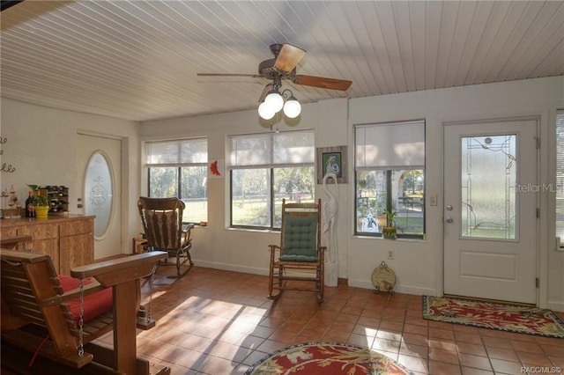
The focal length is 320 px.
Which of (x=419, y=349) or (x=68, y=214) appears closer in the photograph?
(x=419, y=349)

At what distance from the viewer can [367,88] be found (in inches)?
148

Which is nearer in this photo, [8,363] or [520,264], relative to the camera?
[8,363]

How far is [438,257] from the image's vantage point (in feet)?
12.3

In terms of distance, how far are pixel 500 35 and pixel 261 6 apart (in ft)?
5.86

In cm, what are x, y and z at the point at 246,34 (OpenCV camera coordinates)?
(-26, -112, 238)

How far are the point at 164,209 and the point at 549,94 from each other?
15.1 feet

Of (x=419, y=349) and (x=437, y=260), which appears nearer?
(x=419, y=349)

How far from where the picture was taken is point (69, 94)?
12.9 ft

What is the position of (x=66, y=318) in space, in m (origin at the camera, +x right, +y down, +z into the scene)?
(-1.13, 0.69, 1.70)

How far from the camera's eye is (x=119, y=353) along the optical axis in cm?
185

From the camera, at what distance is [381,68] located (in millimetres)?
3098

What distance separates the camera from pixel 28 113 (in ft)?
14.1

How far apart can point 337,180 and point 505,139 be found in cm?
189

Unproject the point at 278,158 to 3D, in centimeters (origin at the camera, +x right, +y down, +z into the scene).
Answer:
(-6, -42, 471)

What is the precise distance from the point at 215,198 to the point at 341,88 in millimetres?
3026

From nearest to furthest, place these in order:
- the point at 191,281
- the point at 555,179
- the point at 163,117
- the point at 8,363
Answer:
the point at 8,363 → the point at 555,179 → the point at 191,281 → the point at 163,117

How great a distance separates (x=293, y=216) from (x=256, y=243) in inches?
34.7

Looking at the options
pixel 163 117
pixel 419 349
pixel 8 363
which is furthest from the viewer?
pixel 163 117

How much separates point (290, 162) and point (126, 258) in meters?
3.02

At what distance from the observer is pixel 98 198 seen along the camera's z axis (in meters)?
5.34

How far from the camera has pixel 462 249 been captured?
369 cm

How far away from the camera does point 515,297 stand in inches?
137
